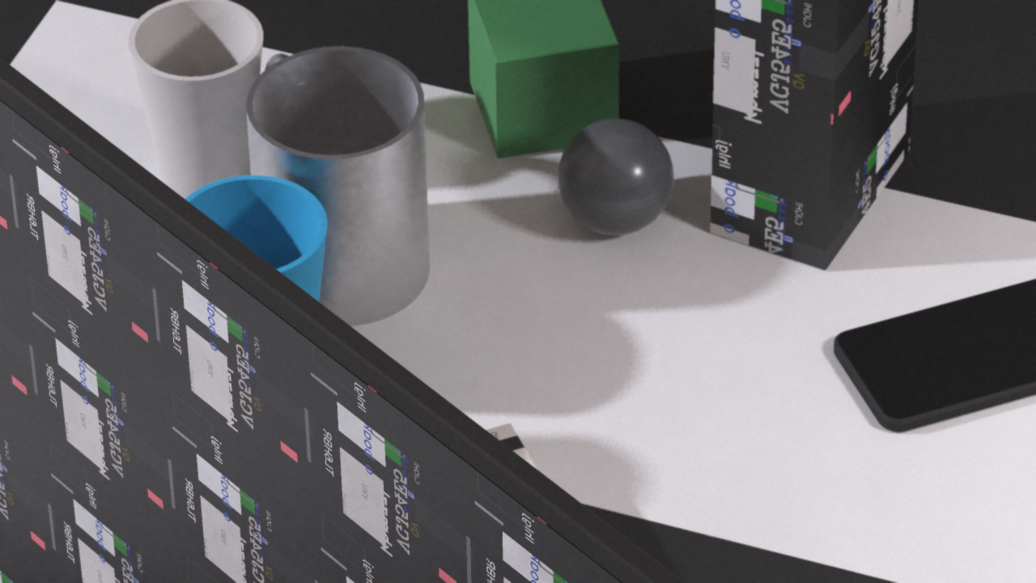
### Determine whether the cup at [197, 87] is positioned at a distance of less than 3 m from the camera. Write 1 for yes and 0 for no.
1

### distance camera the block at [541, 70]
About 2.13 m.

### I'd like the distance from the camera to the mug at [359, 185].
About 2.02 m.

